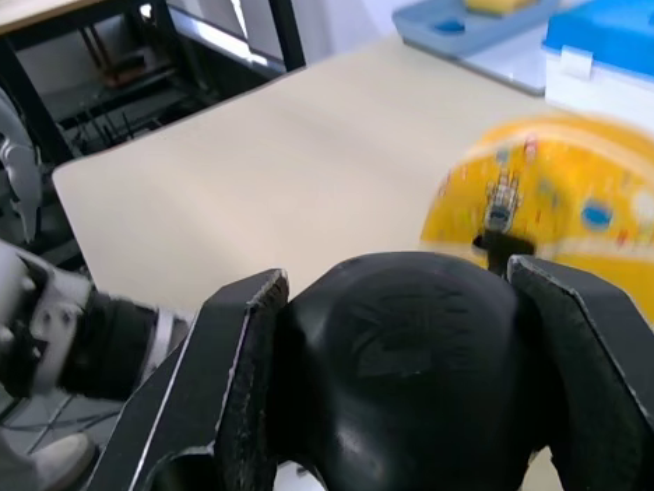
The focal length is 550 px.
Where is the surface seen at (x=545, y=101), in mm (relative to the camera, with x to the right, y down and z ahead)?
(256, -169, 633)

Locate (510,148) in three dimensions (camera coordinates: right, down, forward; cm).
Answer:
(10.5, -5.5, 31.1)

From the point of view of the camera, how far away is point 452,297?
0.081 metres

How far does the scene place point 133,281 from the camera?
0.540 meters

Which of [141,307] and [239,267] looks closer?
[141,307]

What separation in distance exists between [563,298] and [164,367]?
2.12 inches

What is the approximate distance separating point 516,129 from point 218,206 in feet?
1.231

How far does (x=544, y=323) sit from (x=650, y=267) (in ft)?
0.701

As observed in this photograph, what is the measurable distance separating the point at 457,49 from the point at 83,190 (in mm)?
529

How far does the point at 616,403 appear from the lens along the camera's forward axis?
61mm

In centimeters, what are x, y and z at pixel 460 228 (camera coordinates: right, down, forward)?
(8.4, -1.0, 34.1)

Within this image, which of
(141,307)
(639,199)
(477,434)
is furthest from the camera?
(141,307)

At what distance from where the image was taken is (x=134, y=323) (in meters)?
0.318

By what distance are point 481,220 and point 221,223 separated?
324mm

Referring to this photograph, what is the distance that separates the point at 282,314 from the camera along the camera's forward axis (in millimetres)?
90

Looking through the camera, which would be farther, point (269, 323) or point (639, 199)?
point (639, 199)

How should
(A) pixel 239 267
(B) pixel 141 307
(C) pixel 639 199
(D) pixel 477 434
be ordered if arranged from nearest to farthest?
(D) pixel 477 434 → (C) pixel 639 199 → (B) pixel 141 307 → (A) pixel 239 267

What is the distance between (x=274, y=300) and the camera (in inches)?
3.46

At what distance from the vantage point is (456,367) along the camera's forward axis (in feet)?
0.241

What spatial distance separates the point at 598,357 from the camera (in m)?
0.065

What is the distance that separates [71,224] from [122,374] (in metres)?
0.399

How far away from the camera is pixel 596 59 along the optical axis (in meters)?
0.541

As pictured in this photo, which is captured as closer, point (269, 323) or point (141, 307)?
point (269, 323)
